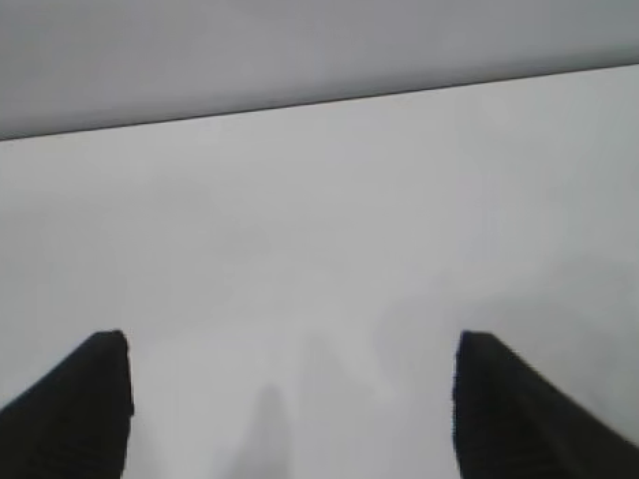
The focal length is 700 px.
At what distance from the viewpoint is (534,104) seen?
0.346 meters

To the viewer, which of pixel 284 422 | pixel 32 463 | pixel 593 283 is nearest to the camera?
pixel 32 463

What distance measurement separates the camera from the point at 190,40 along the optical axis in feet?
0.898

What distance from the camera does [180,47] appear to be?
0.903ft

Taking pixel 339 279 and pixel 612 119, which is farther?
pixel 612 119

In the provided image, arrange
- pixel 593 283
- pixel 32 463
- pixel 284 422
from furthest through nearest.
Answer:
pixel 593 283 > pixel 284 422 > pixel 32 463

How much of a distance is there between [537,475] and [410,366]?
7.39 inches

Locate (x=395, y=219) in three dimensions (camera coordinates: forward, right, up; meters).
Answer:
(0.303, 0.032, 0.009)

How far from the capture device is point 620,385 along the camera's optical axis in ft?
0.966

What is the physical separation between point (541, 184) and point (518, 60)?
0.227 ft

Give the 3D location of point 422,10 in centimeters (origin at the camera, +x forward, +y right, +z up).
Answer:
(29.8, 4.3, 9.7)

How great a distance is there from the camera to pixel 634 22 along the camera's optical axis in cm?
35.1

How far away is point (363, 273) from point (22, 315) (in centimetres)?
13.1

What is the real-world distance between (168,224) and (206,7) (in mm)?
85

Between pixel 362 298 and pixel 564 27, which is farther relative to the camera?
pixel 564 27

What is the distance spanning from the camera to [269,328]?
27.1 cm

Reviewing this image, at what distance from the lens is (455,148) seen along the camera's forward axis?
0.325 meters

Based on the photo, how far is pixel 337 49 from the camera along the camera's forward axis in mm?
306

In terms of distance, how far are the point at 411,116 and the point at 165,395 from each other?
0.546 ft

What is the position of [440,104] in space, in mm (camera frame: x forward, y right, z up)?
(333, 57, 64)

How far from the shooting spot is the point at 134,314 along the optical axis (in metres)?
0.261

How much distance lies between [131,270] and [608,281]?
20.3 cm

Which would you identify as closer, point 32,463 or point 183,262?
point 32,463
